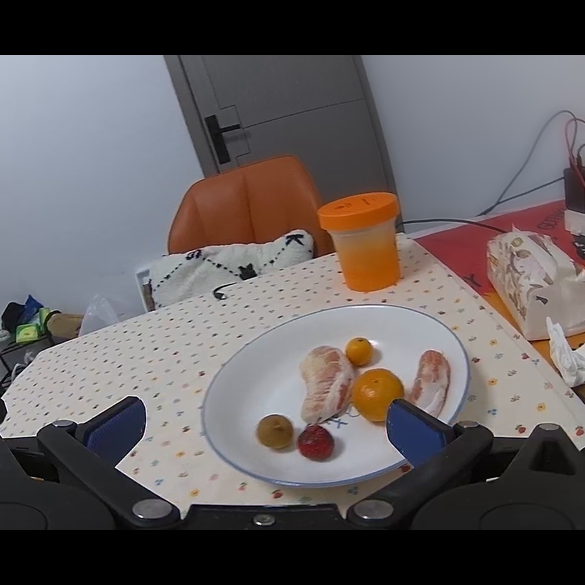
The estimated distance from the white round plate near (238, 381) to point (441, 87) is 1.19 metres.
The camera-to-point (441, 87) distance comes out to 1.06 metres.
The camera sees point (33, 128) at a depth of 1.42 metres.
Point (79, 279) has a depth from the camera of 1.74 metres.
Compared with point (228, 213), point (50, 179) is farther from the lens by 0.49 metres.
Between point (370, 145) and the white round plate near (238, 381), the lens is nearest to the white round plate near (238, 381).
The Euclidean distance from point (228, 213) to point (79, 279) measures 1.16 metres.
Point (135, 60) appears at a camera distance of 1.41 metres.
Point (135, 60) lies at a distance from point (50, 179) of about 0.71 metres.
